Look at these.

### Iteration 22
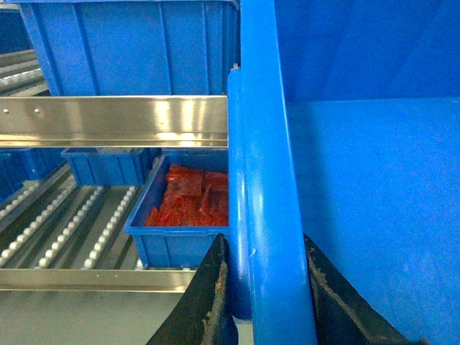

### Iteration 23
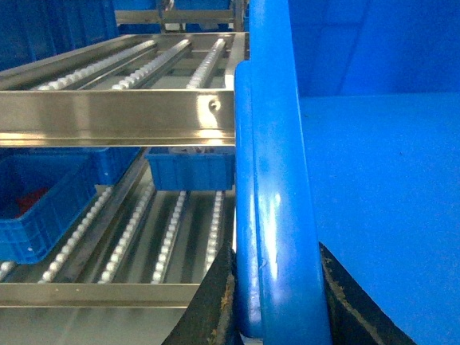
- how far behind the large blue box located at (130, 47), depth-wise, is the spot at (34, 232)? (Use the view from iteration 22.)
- 56.7 centimeters.
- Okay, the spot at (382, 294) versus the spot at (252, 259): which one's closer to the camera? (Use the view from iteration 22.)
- The spot at (252, 259).
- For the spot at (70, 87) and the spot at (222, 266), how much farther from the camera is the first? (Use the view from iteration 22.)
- 42.7 centimeters.
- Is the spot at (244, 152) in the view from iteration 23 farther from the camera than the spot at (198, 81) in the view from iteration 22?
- Nope.
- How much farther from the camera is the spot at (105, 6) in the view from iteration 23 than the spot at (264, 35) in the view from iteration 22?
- 105.3 centimeters.
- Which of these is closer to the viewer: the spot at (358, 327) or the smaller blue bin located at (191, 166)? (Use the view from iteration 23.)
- The spot at (358, 327).
